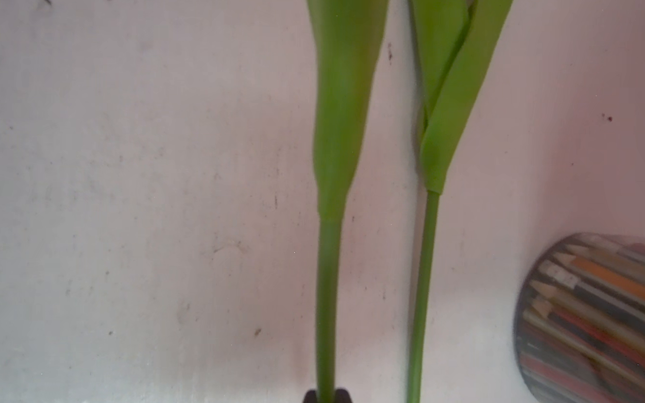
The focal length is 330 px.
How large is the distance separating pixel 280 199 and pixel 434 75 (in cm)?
7.2

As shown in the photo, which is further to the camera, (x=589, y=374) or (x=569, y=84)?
(x=569, y=84)

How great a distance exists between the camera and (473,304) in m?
0.143

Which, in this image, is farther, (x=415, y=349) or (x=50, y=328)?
(x=415, y=349)

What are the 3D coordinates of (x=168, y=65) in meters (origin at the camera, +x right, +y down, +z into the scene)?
(-0.050, -0.040, 0.108)

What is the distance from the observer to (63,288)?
0.324 feet

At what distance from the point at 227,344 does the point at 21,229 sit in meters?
0.070

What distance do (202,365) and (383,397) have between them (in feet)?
0.242

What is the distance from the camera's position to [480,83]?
0.129 meters

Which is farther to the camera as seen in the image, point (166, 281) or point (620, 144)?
point (620, 144)

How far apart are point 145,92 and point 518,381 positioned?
19.3 centimetres

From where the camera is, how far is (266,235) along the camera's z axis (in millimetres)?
117

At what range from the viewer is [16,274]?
9.5cm

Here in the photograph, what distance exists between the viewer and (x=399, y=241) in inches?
5.23

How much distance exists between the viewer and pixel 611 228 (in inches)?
6.63

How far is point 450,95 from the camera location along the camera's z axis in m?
0.125

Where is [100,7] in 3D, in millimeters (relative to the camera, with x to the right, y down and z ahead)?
(-67, -55, 103)
